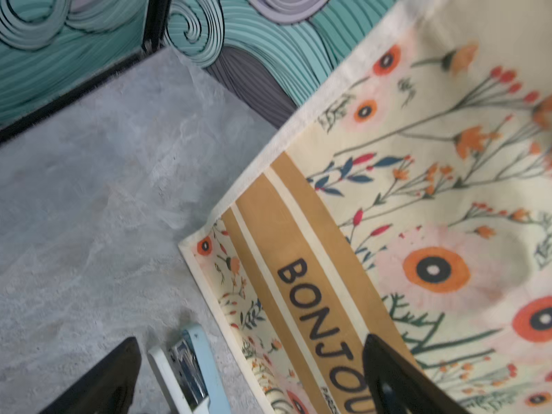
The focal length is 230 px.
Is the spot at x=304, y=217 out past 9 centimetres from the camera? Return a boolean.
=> true
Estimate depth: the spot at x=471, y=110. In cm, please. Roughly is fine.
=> Its depth is about 12 centimetres.
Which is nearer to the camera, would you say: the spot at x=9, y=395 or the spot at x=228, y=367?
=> The closer one is the spot at x=9, y=395.
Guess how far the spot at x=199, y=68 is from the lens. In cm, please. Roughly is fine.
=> 49 centimetres, roughly.
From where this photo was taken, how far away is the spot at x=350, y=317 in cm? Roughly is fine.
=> 18 centimetres or so.
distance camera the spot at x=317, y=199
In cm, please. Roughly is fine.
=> Close to 17 centimetres.
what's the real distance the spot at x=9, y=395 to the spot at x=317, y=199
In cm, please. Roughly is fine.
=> Approximately 27 centimetres.
